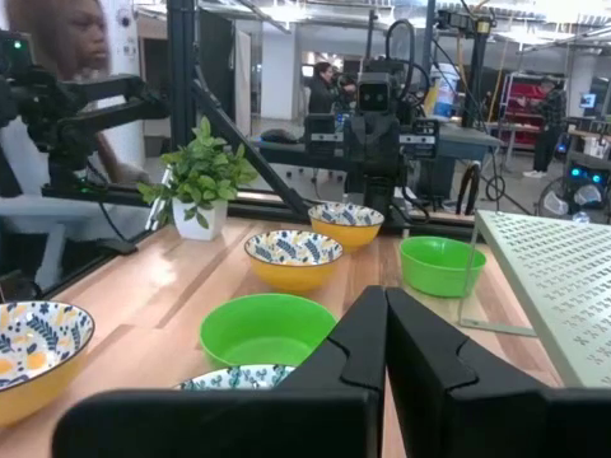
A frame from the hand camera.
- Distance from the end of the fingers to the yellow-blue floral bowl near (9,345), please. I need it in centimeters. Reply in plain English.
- The yellow-blue floral bowl near (9,345) is located 36.3 centimeters from the end effector's fingertips.
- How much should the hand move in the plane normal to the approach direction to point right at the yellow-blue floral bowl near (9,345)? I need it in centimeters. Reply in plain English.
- The in-plane displacement from the gripper axis to the yellow-blue floral bowl near (9,345) amounts to 28.0 centimeters left and 14.4 centimeters down.
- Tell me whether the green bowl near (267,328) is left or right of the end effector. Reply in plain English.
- Aligning the TCP with the green bowl near (267,328) requires a shift to the left.
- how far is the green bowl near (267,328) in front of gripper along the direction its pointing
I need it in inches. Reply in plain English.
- The forward offset of the green bowl near (267,328) from the gripper's fingertips along the approach axis is 10.0 inches.
